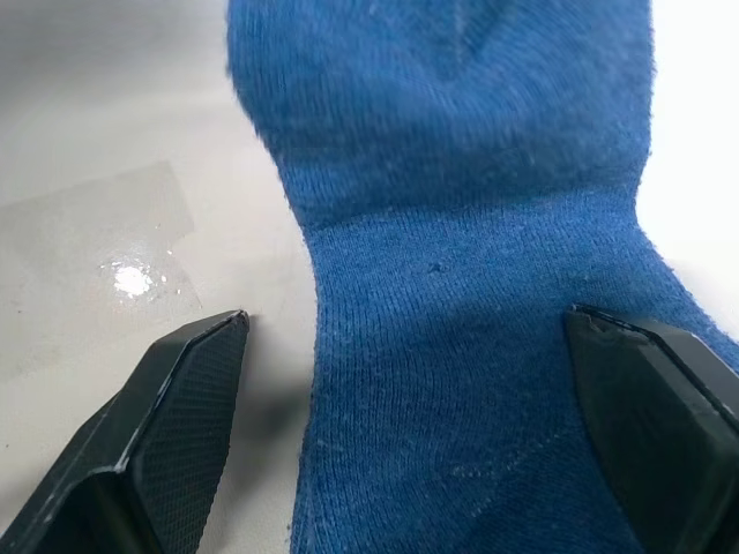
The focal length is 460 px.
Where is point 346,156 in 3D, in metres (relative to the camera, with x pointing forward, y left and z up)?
(0.089, 0.003, 0.024)

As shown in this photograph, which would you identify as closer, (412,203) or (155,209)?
(412,203)

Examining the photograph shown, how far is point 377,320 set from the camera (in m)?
0.091

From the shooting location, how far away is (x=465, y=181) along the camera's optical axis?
95 millimetres

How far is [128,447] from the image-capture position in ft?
0.191

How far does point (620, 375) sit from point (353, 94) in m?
0.067

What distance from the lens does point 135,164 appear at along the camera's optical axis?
0.442 ft

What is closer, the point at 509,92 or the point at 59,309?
the point at 509,92

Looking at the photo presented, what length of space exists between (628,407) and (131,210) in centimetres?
12.6

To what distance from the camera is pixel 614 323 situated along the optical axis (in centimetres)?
8.1

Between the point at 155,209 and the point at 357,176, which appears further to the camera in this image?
the point at 155,209

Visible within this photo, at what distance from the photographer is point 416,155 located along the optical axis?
89 mm

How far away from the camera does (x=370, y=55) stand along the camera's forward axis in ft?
0.268

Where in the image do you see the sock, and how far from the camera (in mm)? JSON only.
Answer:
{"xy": [462, 231], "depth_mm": 99}

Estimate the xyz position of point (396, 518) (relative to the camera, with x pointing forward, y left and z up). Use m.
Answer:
(0.079, -0.006, -0.043)

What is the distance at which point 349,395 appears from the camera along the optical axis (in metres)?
0.088

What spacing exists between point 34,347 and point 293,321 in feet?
0.194
